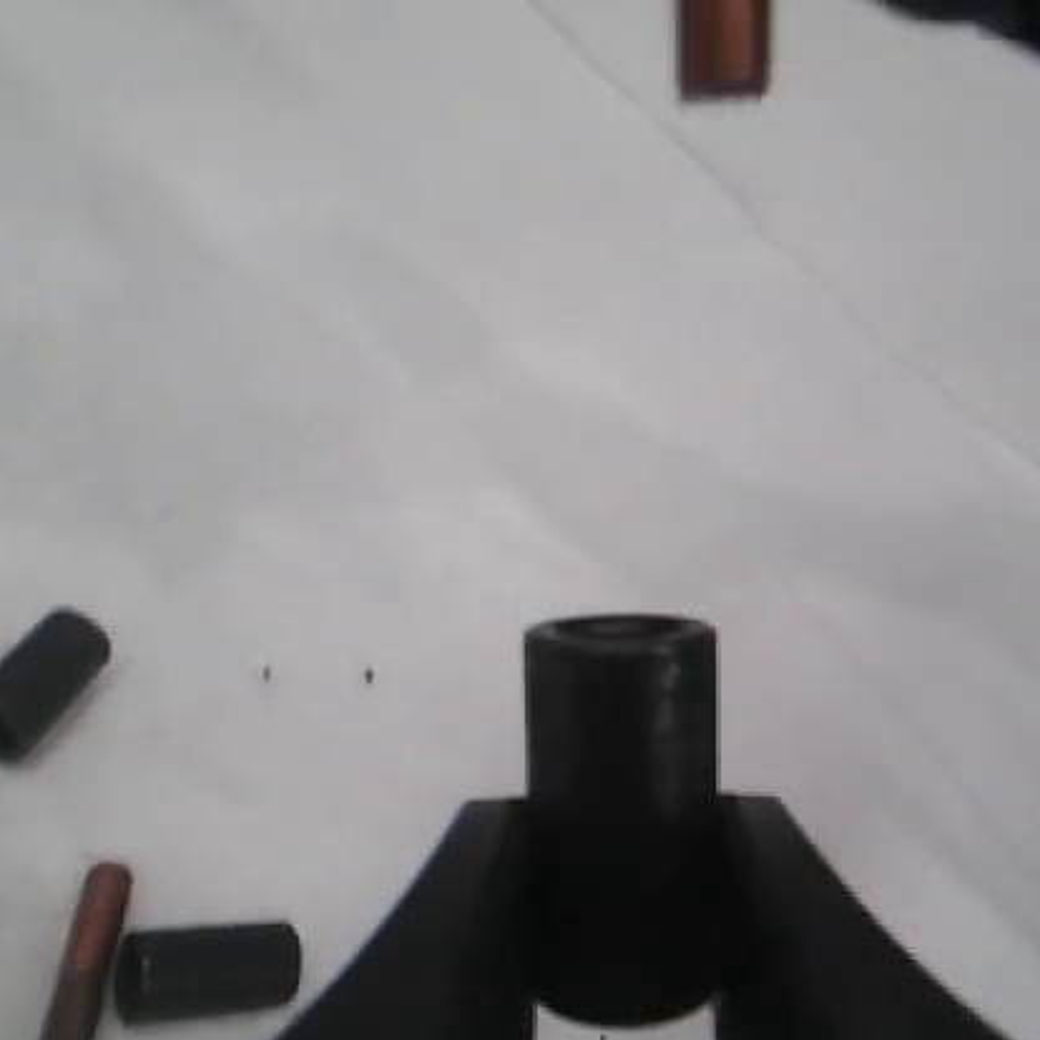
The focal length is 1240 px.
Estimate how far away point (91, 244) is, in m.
0.391
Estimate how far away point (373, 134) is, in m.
0.537
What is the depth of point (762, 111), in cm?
69.7
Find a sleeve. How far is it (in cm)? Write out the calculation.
Location: (624, 805)
Endpoints: (529, 824), (720, 816)
Size in the image = √((720 - 529)² + (824 - 816)²) = 191 px
Actual size ≈ 1.7 cm
Depth = focal length · actual size / size in the image = 1240 · 1.7 / 191 = 11.0 cm
